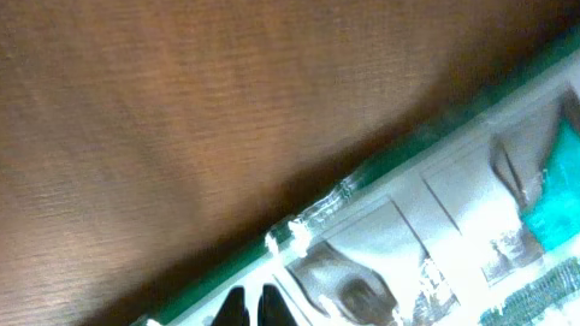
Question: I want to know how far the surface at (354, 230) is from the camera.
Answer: 0.109 m

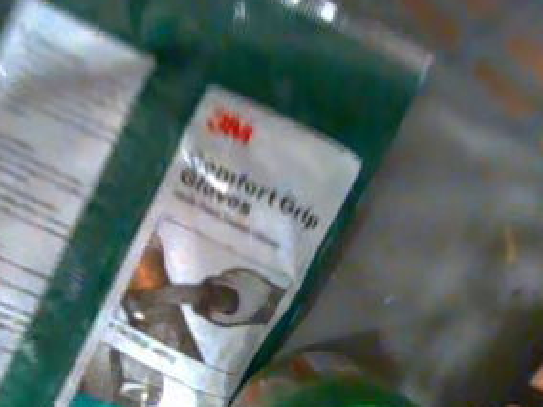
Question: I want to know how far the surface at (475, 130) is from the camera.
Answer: 0.226 m

